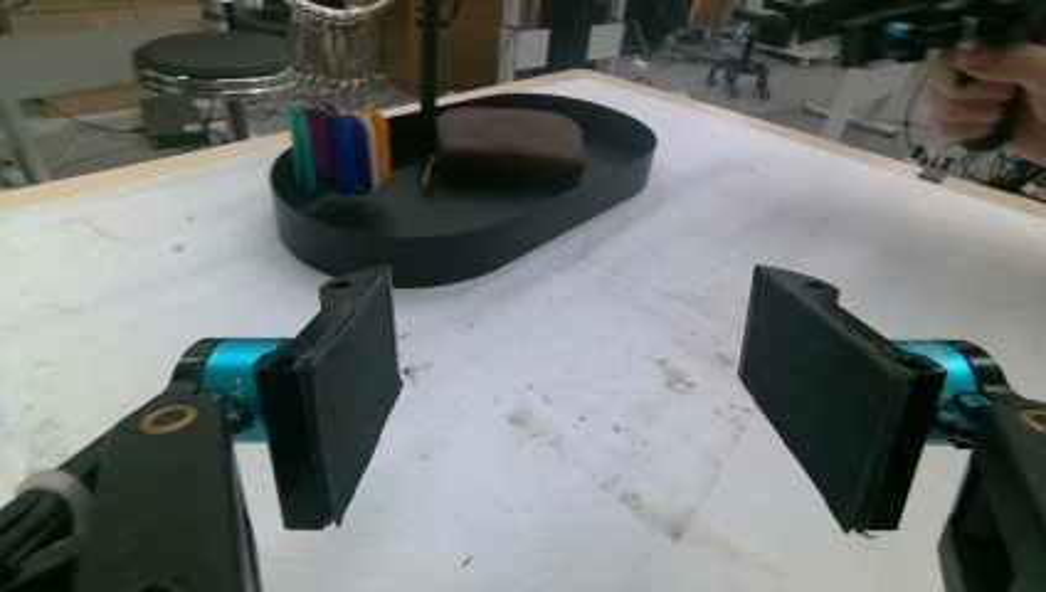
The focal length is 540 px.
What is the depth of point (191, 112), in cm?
194.6
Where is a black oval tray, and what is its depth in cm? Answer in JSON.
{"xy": [425, 218], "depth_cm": 33.3}
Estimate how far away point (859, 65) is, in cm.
28.8
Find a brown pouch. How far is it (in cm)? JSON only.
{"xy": [502, 146], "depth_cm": 36.9}
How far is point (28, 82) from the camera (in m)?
1.304
